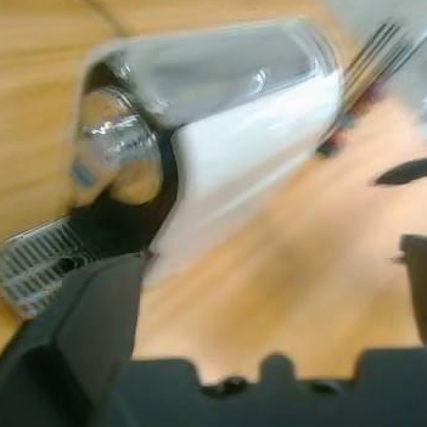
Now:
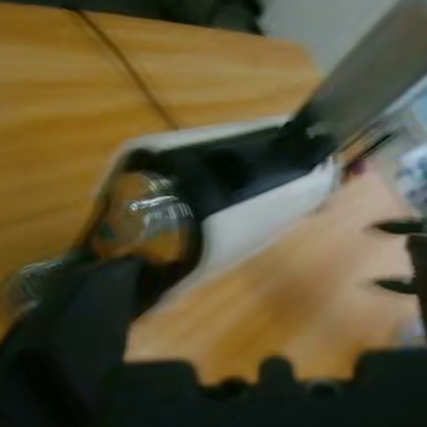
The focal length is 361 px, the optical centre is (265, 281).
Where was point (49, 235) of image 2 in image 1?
[33, 206]
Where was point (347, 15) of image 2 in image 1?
out of view
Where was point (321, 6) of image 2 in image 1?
out of view
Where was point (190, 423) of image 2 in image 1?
on the gripper
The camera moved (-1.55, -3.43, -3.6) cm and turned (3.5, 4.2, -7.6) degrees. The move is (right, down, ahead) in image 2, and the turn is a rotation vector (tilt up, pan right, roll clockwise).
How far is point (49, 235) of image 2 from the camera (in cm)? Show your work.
Match in image 1: (33, 206)
Lens distortion: small
Corrected for the turn = (33, 206) rotated by (-3.5, -4.2, 7.6) degrees = (9, 193)
Shift in y = 193 - 235 = -42 px
Pixels from centre = 193 - 281 = -88 px
Depth = (focal length * move down - pixels from centre * move ahead) / shift = (361 * (-3.43) - (-88) * (-3.6)) / (-42) = (-1238.23 - 316.8) / (-42) = -1555.03 / (-42) = 37.0 cm
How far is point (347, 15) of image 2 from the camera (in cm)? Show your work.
Match in image 1: out of view, so can't triangulate
Estimated depth ~ 214.8 cm
